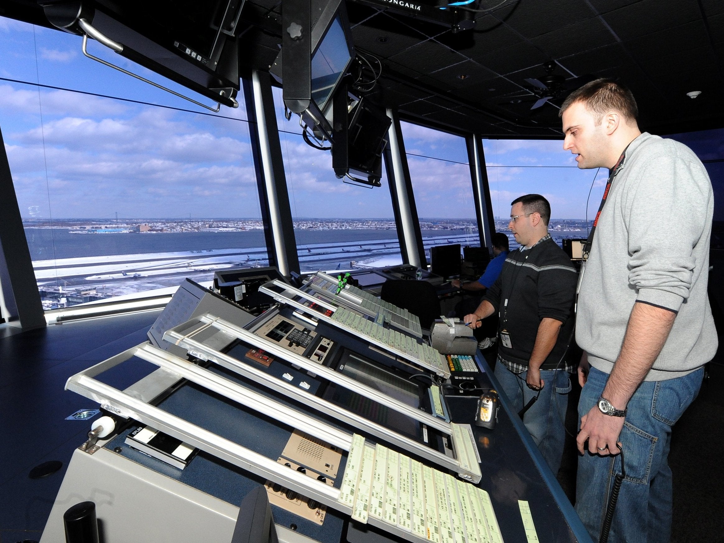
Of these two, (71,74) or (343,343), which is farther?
(71,74)

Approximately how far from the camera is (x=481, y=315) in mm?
2502

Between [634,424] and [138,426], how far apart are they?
1319 mm

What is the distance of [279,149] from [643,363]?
412 cm

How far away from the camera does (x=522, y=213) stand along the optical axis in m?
2.23

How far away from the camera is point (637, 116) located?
1.27 m

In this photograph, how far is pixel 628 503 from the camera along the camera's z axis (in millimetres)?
1182

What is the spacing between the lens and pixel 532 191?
24.7 ft

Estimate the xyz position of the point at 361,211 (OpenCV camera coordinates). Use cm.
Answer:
(-1, -92, 603)

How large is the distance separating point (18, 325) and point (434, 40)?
172 inches

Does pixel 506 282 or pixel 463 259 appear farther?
pixel 463 259

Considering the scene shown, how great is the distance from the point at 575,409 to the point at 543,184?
5.42 m

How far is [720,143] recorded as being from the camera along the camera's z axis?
609 cm

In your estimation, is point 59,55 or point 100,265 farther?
point 100,265

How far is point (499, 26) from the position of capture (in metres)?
3.62

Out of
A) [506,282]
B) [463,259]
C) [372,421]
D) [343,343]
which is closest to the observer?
[372,421]

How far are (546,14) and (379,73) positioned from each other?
168cm

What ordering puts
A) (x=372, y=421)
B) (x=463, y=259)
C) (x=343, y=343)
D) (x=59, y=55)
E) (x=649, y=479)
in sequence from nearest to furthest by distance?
(x=372, y=421) → (x=649, y=479) → (x=343, y=343) → (x=59, y=55) → (x=463, y=259)

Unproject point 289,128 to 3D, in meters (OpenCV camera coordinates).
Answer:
(-0.85, -1.69, 4.68)

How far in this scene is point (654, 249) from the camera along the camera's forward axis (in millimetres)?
1044

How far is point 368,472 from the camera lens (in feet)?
2.52

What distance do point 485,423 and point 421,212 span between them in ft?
17.8

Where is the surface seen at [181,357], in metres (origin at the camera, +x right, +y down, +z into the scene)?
(-0.66, 0.31, 1.45)
